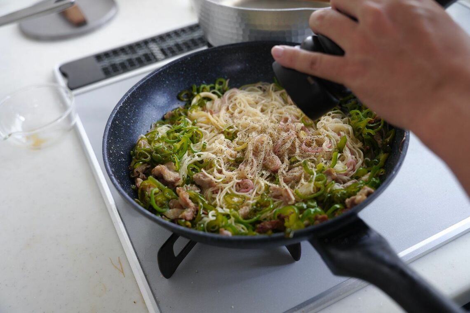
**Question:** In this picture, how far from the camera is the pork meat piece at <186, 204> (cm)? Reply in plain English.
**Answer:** Looks like 53.0 centimetres.

